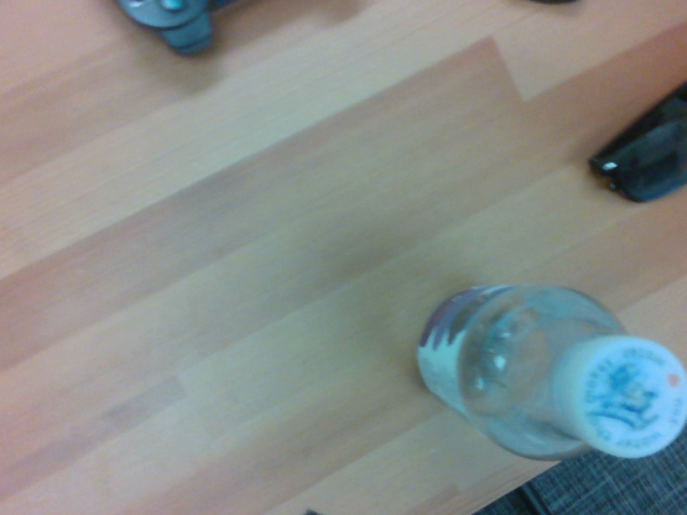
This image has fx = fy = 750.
Operator: How far into the scene is the spot at (362, 454), counting from the camera?
Robot: 39.8 cm
Operator: How much distance separates the camera from the spot at (74, 389)?
Robot: 38.5 cm
Operator: Range to the spot at (639, 192)?
Robot: 40.8 cm
Operator: the camera and the spot at (446, 144) less than 89 cm apart? True or false?
Robot: True
Operator: Range to the spot at (115, 71)?
Robot: 40.2 cm
Operator: What is the distance between the camera and the spot at (280, 178)?
Robot: 40.4 cm
Operator: Distance of the spot at (362, 454) relative to the spot at (639, 192)?
Robot: 20.6 cm
Operator: how far the spot at (446, 144) from the spot at (74, 389)
Robot: 23.4 cm
